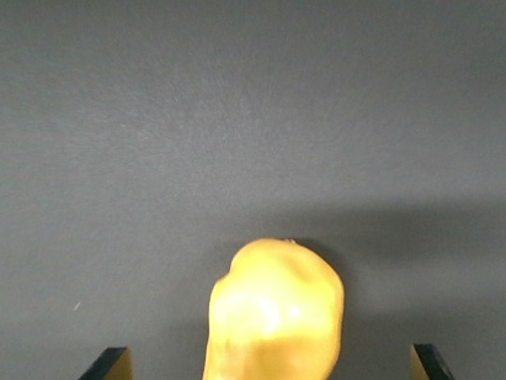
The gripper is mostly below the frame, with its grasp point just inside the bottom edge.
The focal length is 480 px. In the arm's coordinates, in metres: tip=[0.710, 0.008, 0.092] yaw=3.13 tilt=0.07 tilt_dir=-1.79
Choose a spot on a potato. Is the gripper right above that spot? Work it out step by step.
Potato: pixel (271, 338)
Where the gripper would land: (277, 344)
Error right in the picture: about -0.003 m
Error up in the picture: about 0.002 m
Picture right, in the arm's axes = (cos(yaw), sin(yaw)) = (cos(3.13), sin(3.13)) = (-1.000, 0.012)
Picture up, in the arm's axes = (-sin(yaw), cos(yaw)) = (-0.012, -1.000)
Move = error right * picture right + error up * picture up = -0.003 * (-1.000, 0.012) + 0.002 * (-0.012, -1.000) = (0.003, -0.002) m
Goal = tip + move = (0.710, 0.008) + (0.003, -0.002) = (0.713, 0.006) m
Length of the move = sqrt(0.003^2 + (-0.002)^2) = 0.004 m
Lined up (within 0.02 m)? 0.004 < 0.02, so yes
